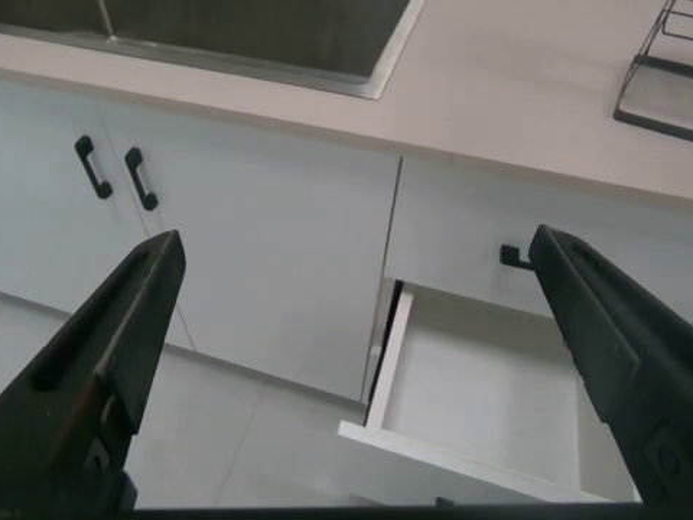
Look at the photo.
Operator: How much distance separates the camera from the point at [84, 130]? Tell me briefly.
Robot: 598 mm from the camera.
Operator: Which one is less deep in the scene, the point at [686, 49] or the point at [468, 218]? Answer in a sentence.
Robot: The point at [468, 218] is closer to the camera.
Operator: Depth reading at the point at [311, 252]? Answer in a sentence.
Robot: It's roughly 671 mm from the lens.
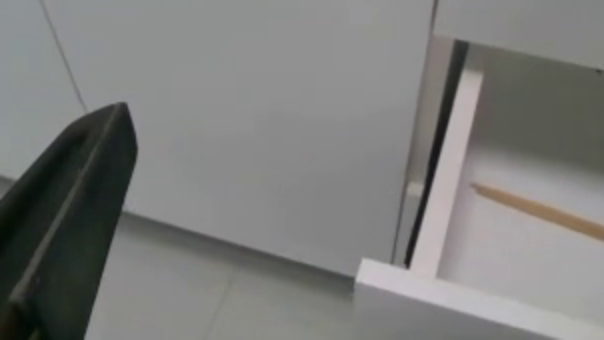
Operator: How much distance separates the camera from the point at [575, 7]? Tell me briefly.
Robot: 463 mm from the camera.
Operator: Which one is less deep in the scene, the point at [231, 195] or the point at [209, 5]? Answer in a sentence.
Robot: The point at [209, 5] is closer to the camera.
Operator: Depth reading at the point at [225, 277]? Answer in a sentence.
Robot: It's roughly 976 mm from the lens.
